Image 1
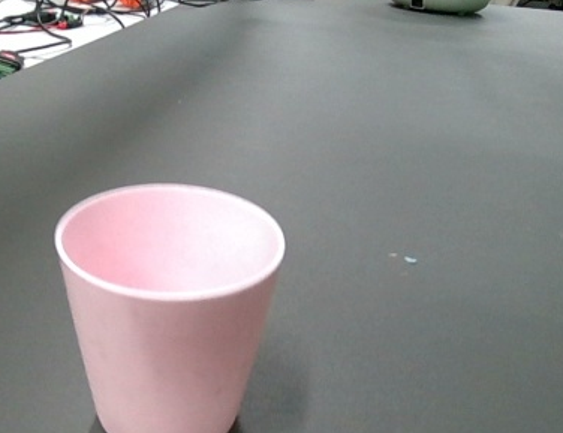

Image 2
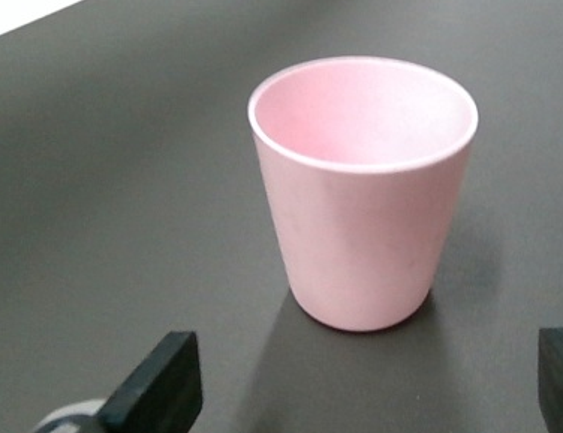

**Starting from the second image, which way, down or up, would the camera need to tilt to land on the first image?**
up

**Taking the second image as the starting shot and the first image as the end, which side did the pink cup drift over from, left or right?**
right

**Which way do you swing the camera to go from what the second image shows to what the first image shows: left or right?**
right

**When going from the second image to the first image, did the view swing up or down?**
up

